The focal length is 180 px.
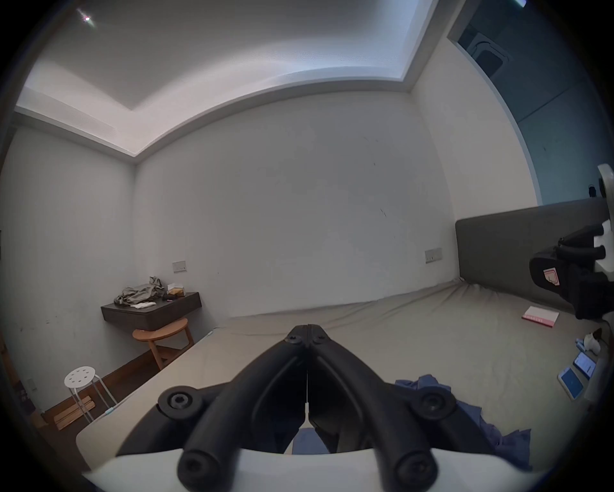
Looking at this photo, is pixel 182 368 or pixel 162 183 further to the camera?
pixel 162 183

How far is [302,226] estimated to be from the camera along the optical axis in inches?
52.64

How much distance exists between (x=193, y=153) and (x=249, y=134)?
0.603 m

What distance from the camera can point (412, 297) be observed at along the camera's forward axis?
3.770 feet

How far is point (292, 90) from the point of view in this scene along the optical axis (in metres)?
1.232

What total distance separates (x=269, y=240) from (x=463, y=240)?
1546 mm

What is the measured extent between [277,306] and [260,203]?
815mm

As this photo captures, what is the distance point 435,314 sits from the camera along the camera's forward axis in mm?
817

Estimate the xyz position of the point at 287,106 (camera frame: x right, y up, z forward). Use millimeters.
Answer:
(-173, 1265, 1336)

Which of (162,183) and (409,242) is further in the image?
(162,183)

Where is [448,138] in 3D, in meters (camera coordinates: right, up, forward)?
(1.161, 0.891, 1.030)

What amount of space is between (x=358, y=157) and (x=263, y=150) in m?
0.774

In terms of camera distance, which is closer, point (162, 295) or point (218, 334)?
point (218, 334)

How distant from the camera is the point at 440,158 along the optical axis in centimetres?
122.3

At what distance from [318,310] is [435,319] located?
79.1 centimetres

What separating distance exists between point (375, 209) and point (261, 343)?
1.188 meters

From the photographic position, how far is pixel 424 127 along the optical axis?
1239 millimetres

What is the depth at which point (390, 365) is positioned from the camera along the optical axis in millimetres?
552

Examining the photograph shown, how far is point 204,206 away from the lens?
1.400 m

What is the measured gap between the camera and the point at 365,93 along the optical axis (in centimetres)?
127.7

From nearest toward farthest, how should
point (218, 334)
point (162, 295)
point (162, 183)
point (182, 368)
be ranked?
point (182, 368) → point (218, 334) → point (162, 295) → point (162, 183)

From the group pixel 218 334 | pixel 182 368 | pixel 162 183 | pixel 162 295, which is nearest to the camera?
pixel 182 368

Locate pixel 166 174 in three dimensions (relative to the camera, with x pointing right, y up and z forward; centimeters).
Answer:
(-146.0, 74.1, 143.3)
